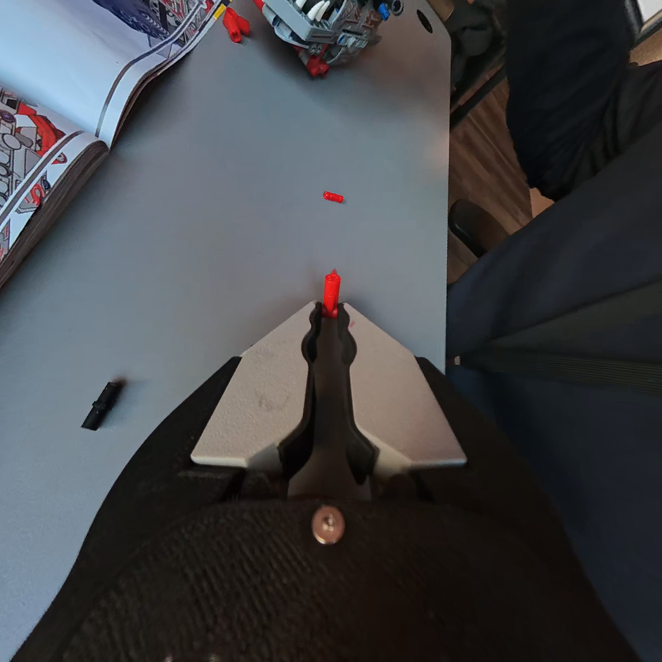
- Where along the depth axis is the wooden floor at (x=480, y=150), counting from the camera? [meters]
- 2.547 metres.
- What's the z-distance of the grey table at (x=250, y=179) from the camera? [meters]
- 0.161 metres.
- Identify whichever of the spot at pixel (x=469, y=376) and the spot at pixel (x=445, y=166) lies farther from the camera.
- The spot at pixel (x=445, y=166).
- From the grey table at (x=250, y=179), how far is the wooden floor at (x=480, y=150)? [meters]
- 3.186 metres.
- What's the distance from my viewpoint to the spot at pixel (x=436, y=585)? [meters]
- 0.043 metres.
- Tell me how far into the scene the spot at pixel (x=268, y=298) sits, measured from the camera. [meters]
- 0.148 metres.
- What is the depth value of the spot at pixel (x=545, y=344)? [meters]
- 0.208 metres.
